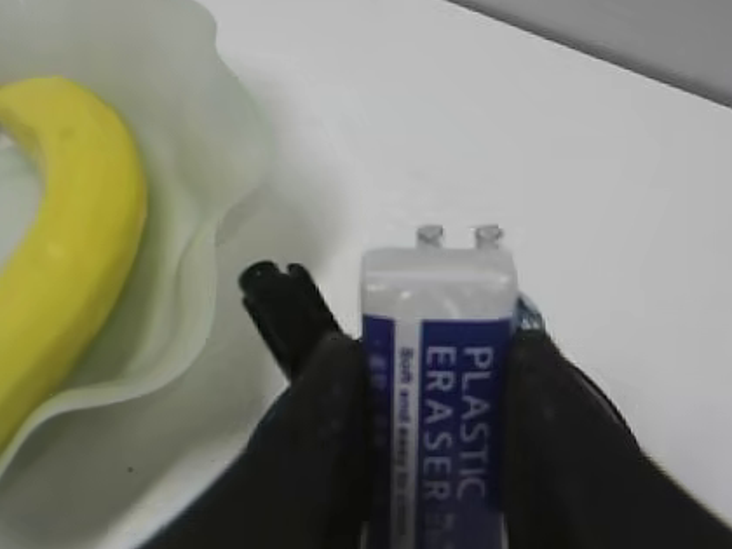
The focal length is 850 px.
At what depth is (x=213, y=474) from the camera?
0.866ft

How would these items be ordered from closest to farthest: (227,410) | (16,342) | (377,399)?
(377,399), (16,342), (227,410)

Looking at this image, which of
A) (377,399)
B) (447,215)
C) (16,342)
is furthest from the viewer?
(447,215)

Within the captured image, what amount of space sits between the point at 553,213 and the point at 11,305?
0.571 ft

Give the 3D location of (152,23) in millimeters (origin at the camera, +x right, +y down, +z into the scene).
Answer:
(-76, -90, 310)

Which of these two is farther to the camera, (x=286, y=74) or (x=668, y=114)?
(x=286, y=74)

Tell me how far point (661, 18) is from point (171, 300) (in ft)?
0.654

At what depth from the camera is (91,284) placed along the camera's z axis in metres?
0.267

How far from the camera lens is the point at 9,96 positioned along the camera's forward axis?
0.320 metres

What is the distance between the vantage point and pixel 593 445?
8.8 centimetres

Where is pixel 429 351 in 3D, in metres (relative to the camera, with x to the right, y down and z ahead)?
(0.008, 0.010, 0.108)

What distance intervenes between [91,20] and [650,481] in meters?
0.297

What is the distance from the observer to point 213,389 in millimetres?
278

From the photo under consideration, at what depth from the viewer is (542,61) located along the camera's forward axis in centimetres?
33.5

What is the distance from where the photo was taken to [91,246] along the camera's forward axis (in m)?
0.273

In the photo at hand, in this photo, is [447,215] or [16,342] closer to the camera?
[16,342]

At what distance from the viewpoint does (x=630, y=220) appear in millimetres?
289

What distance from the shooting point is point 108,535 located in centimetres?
25.9

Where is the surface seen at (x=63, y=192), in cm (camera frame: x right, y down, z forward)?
(-9.6, -2.7, 28.5)

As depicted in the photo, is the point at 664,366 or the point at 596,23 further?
the point at 596,23

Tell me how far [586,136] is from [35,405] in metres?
0.204

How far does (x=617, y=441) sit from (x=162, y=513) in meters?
0.199

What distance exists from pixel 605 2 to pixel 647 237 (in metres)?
0.094
